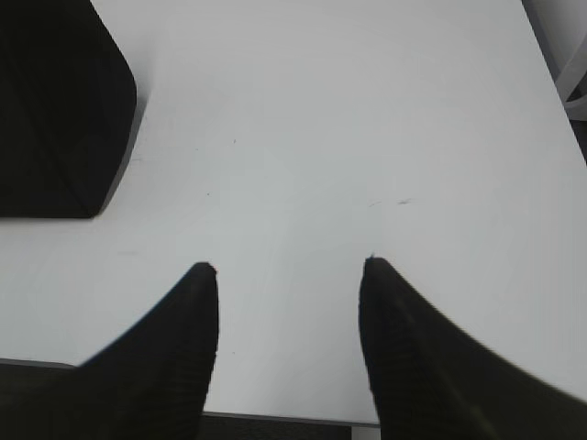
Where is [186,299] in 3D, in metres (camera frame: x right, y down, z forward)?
(-0.023, 0.020, 0.095)

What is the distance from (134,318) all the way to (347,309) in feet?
0.539

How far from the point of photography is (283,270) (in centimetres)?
36.9

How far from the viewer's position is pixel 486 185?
0.411 metres

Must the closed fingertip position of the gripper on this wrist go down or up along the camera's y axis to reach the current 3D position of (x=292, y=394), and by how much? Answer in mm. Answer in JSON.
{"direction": "down", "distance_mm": 109}

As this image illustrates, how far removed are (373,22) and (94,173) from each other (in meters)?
0.363

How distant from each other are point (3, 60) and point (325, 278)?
261 millimetres

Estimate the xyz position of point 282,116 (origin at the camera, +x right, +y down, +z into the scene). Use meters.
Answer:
(-0.014, -0.088, 0.460)

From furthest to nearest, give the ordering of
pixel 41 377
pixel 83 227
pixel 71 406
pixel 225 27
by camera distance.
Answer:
pixel 225 27
pixel 83 227
pixel 41 377
pixel 71 406

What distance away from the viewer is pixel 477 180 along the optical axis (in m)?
0.414

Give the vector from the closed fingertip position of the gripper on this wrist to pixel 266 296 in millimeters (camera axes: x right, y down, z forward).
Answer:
(-22, 49, 236)

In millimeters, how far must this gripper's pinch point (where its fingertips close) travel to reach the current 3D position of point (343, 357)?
230

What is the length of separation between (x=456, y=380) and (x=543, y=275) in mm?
345

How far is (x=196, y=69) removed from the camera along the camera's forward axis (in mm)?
499

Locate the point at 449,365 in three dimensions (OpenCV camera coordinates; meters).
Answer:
(0.025, 0.026, 0.073)

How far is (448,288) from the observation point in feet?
1.176

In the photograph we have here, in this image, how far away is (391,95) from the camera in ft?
1.555

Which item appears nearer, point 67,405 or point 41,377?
point 67,405

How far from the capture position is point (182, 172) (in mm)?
424

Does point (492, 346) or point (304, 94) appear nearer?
point (492, 346)

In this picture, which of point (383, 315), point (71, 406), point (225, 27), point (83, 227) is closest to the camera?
point (71, 406)

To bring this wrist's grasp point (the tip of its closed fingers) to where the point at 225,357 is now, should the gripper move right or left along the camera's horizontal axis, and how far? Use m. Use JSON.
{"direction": "left", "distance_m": 0.051}

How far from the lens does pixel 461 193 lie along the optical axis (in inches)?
16.00

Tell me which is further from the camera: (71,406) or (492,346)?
(492,346)

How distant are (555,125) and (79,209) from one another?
45.1 centimetres

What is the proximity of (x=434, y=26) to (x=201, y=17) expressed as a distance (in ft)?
0.913

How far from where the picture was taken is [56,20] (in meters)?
0.307
